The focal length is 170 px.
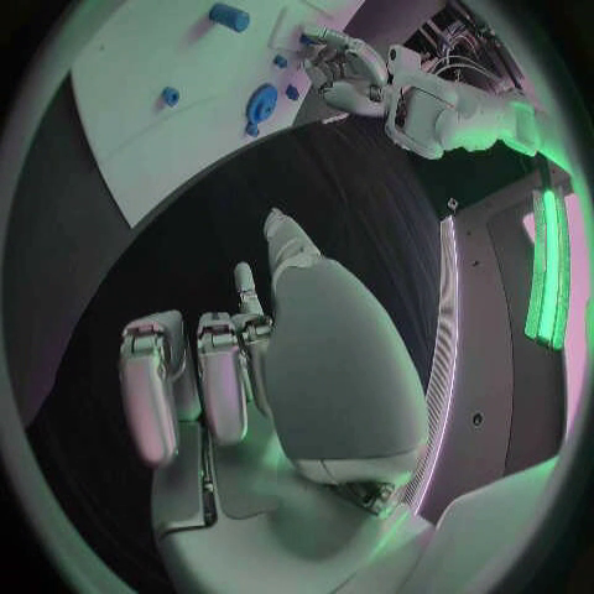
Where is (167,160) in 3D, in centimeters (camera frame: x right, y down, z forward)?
(-15.5, -13.8, 14.7)

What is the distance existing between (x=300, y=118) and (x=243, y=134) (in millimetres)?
198

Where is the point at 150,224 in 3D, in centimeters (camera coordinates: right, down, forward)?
(-22.9, -9.5, 20.3)

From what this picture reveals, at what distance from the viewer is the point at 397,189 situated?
4.414 feet

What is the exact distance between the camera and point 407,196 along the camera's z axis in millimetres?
1450

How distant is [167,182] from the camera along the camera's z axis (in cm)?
17.5

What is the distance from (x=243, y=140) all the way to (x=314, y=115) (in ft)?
0.92

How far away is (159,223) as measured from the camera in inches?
8.42

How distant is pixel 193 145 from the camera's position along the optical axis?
0.17m

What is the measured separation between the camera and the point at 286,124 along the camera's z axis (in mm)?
314

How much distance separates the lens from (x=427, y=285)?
130.0 cm

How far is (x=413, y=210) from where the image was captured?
1.45 meters

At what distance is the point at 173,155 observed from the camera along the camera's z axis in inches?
5.91

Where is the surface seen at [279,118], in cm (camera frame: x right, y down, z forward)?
(-2.7, -30.1, 27.3)
